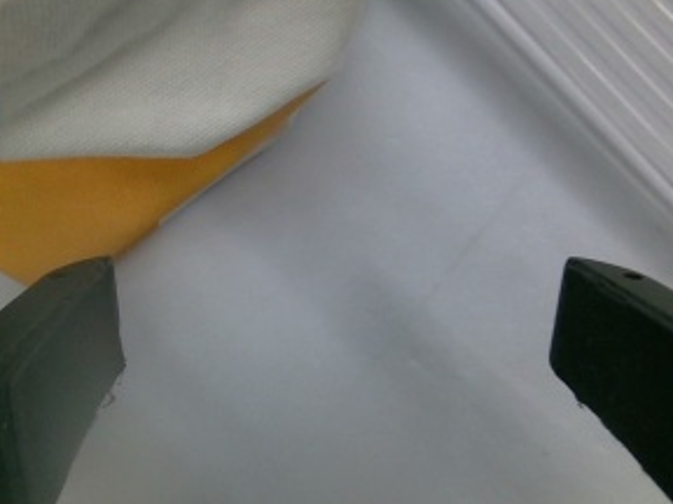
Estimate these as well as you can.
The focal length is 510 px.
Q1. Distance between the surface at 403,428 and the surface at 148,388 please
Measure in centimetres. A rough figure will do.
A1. 8 cm.

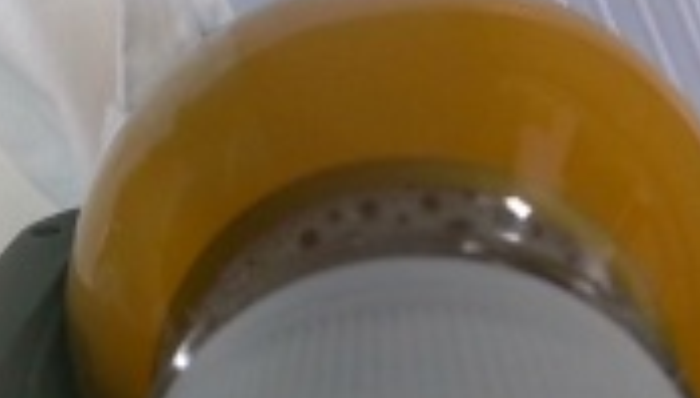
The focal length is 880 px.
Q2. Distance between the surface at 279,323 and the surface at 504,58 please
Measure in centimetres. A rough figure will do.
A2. 3 cm.

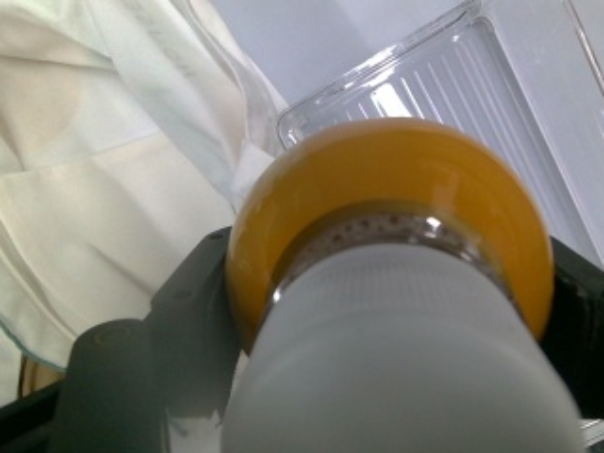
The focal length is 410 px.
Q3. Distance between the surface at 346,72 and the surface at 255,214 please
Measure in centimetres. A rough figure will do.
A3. 22 cm.

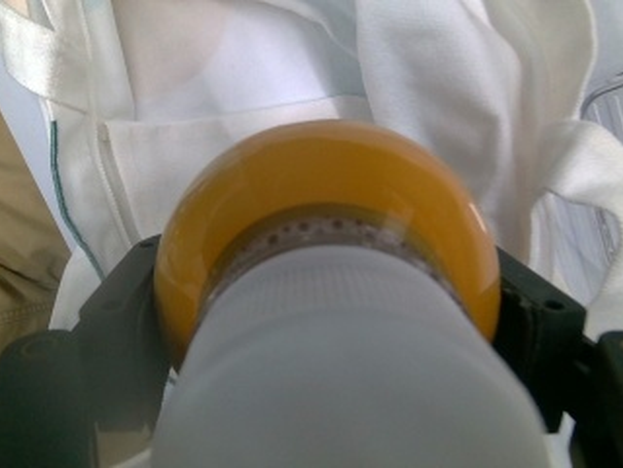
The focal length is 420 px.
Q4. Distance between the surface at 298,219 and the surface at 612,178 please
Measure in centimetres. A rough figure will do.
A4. 11 cm.

